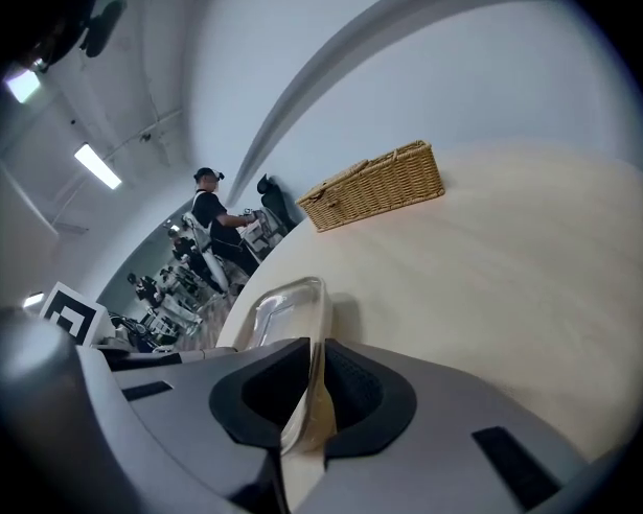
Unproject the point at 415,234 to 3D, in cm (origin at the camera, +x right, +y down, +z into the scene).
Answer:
(13.3, -3.2, 20.2)

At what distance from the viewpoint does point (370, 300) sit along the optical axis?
168mm

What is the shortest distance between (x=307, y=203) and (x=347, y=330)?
11.54 inches

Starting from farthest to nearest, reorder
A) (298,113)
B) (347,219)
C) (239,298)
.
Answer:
(298,113) → (239,298) → (347,219)

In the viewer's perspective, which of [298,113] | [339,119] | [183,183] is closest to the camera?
[339,119]

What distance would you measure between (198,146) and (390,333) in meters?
3.239

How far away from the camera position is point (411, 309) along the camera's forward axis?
0.433 feet

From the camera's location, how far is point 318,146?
1111 mm

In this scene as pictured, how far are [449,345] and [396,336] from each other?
0.143 feet

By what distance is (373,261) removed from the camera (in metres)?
0.213

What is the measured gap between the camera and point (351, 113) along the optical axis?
79.0 centimetres

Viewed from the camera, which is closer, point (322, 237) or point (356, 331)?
point (356, 331)

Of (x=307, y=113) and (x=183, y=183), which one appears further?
(x=183, y=183)

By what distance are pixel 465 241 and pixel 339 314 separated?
17.1cm

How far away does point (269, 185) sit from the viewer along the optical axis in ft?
5.578

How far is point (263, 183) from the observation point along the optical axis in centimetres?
169.6

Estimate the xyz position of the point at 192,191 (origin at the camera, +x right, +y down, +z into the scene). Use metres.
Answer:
(-2.683, -1.372, 2.642)

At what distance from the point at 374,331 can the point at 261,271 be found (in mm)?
384

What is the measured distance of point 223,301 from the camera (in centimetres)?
273.9

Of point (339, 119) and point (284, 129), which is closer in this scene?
point (339, 119)

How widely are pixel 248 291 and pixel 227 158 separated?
2.149 meters

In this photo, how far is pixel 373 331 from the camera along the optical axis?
0.138 meters

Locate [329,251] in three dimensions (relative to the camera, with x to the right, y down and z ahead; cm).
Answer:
(1.6, -1.1, 30.5)
